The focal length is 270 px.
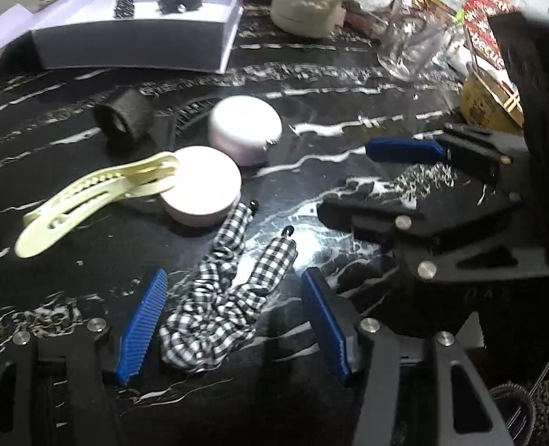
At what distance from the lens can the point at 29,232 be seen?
105mm

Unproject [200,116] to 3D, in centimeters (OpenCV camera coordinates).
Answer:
(-5.4, -7.9, 18.6)

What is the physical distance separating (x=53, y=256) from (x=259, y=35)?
0.345 metres

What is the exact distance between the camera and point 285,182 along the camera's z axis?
0.197m

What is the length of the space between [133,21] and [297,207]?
0.224m

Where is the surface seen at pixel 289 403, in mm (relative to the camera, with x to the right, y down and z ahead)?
(12, 103, 131)

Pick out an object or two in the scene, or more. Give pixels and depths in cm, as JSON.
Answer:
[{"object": "black cylinder", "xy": [123, 119], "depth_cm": 14.7}, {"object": "cream hair clip", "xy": [88, 202], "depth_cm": 13.3}, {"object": "black-and-white gingham scrunchie", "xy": [219, 307], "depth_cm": 12.7}]

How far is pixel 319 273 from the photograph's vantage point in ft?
0.374

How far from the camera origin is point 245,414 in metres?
0.123

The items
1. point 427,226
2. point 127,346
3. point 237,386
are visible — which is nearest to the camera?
point 127,346

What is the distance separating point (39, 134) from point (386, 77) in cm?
42.3

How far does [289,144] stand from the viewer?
215 mm

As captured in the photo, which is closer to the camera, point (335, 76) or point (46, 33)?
point (46, 33)

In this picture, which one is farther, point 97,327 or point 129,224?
point 129,224

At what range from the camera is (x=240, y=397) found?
0.127 metres

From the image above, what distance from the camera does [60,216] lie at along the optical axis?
12.2cm

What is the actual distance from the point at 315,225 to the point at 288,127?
9.3cm

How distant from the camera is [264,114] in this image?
175 millimetres
